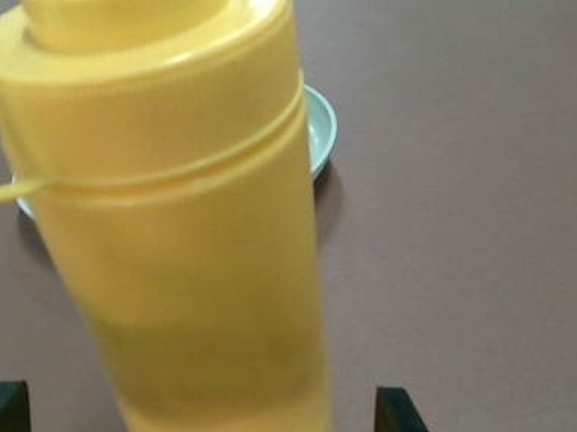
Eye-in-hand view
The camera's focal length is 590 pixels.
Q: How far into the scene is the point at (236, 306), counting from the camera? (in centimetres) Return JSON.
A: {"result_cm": 11.8}
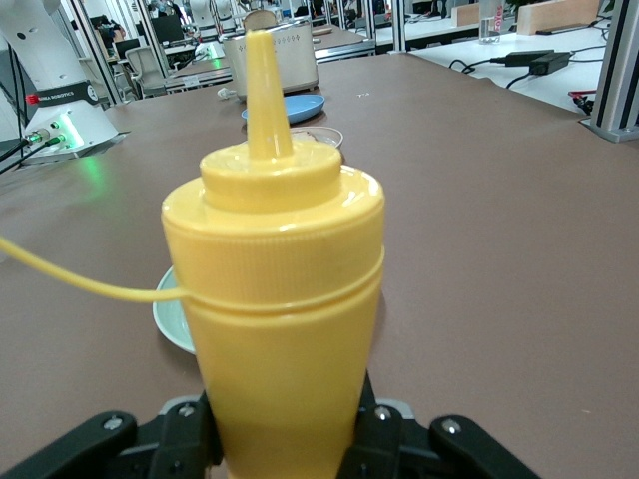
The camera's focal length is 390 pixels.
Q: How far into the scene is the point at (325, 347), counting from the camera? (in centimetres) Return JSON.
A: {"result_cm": 9.3}
